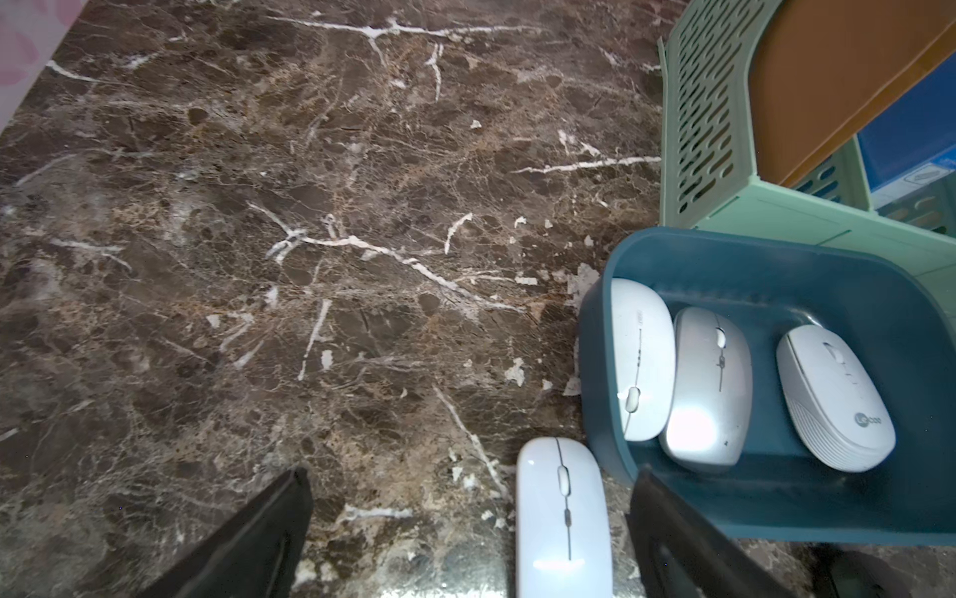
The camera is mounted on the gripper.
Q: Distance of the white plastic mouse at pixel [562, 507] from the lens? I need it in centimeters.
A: 19.9cm.
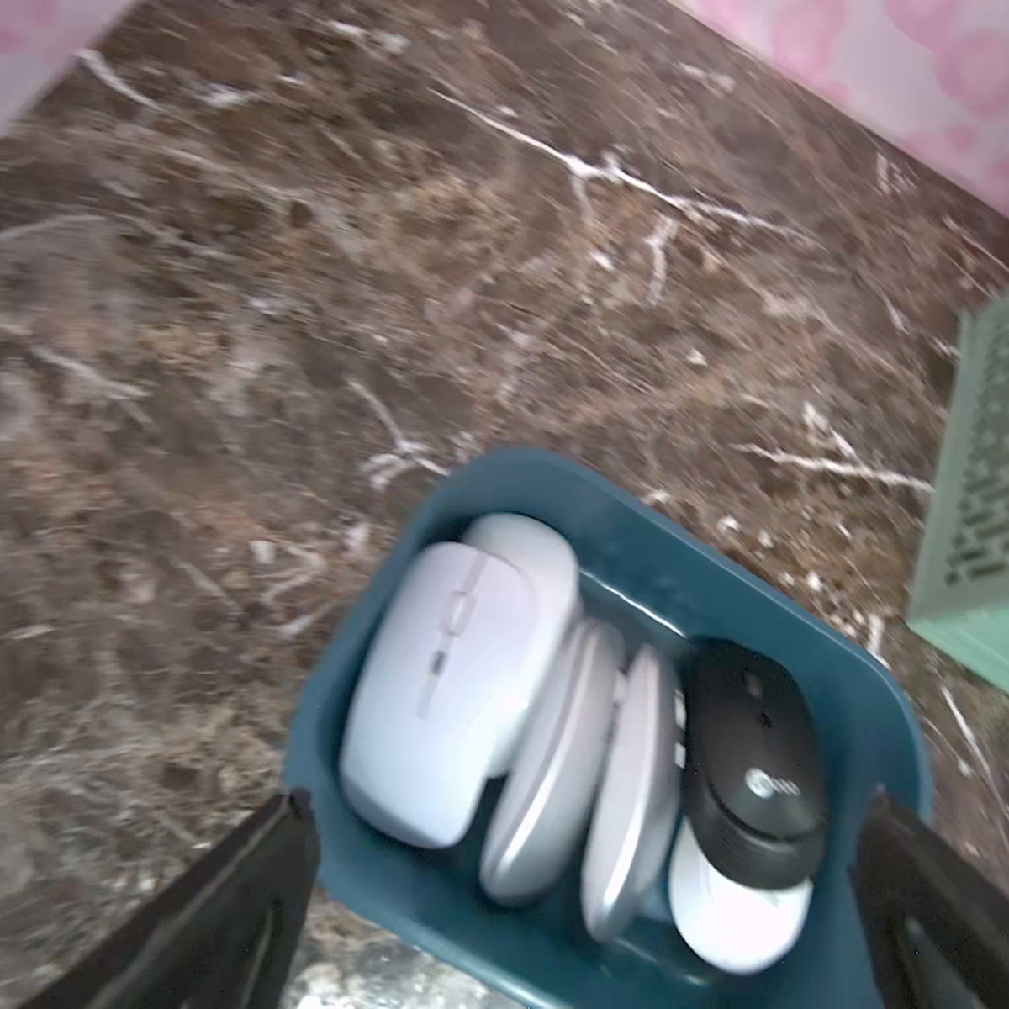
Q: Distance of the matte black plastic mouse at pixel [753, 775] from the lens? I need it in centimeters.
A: 22.6cm.
